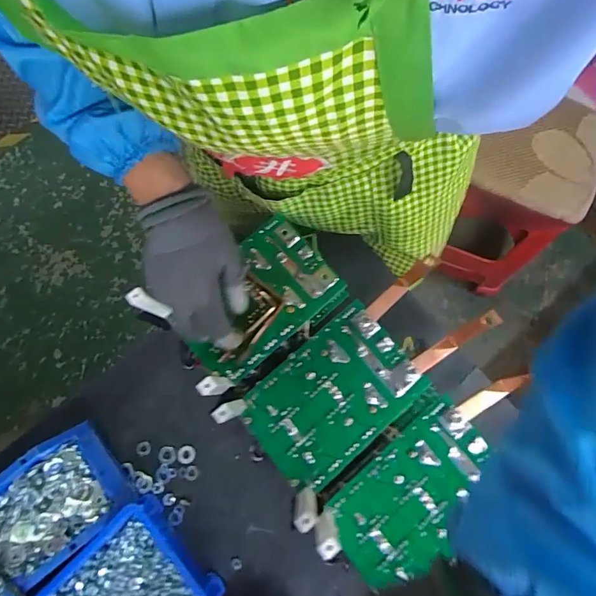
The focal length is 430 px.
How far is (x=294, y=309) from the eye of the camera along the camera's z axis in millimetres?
448

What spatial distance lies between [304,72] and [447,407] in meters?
0.360

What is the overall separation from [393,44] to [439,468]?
1.250 feet

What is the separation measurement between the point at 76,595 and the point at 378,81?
595mm

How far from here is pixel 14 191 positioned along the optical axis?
136.9 cm

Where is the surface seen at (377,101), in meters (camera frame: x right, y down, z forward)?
(0.039, -0.096, 0.196)

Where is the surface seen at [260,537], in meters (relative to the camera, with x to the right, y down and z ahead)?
(-0.042, 0.273, 0.527)

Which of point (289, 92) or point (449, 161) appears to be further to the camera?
point (449, 161)

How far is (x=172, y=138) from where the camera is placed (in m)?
0.366

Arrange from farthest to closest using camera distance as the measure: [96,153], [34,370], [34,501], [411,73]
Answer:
1. [34,370]
2. [34,501]
3. [96,153]
4. [411,73]

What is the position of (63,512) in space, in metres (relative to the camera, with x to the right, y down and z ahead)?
(-0.255, 0.229, 0.497)

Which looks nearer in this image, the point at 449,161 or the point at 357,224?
the point at 449,161

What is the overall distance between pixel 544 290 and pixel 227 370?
3.900ft

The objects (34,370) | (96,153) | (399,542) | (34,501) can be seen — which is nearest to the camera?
(96,153)

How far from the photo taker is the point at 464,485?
41.8cm

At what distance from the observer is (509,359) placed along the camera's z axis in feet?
4.146

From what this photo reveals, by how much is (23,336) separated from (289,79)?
4.507 feet

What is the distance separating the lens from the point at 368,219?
0.495m

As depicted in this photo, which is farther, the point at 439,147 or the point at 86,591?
the point at 86,591

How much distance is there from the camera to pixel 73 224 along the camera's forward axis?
1351 mm

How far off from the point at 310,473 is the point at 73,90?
1.281 ft

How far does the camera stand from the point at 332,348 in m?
0.439

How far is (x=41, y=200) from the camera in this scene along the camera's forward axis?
4.467ft
